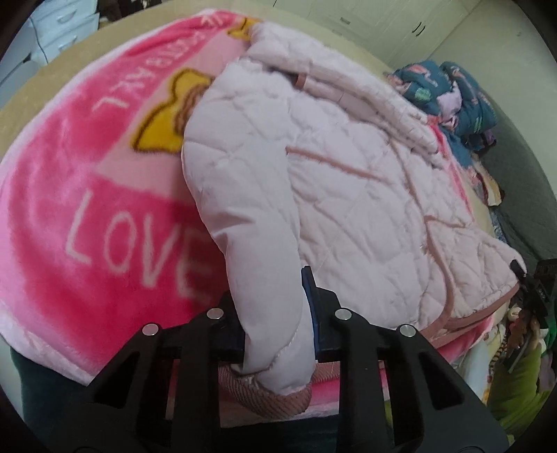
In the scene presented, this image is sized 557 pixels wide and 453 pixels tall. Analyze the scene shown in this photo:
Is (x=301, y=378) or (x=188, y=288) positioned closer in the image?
(x=301, y=378)

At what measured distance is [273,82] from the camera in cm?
24.4

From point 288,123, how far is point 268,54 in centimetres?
14.8

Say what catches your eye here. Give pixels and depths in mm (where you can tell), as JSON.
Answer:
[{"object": "pink blanket", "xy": [87, 195]}, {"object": "pink jacket", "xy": [347, 195], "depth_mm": 183}]

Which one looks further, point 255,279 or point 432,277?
point 432,277

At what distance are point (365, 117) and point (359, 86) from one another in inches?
2.32

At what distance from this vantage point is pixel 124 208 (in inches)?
4.97

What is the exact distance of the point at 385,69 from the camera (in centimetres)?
106.7

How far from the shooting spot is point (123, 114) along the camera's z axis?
0.159 metres

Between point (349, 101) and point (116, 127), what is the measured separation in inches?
12.88

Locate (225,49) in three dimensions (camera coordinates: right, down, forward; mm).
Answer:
(-99, -324, 297)

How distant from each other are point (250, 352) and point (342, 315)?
38 mm

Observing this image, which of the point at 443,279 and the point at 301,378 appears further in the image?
the point at 443,279

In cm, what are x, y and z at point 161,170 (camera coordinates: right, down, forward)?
(-9.7, -4.3, 15.5)

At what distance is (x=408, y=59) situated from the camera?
5.830 feet

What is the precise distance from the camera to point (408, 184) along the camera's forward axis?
0.282 metres

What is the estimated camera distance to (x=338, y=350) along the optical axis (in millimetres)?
66

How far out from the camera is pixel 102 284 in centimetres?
9.9
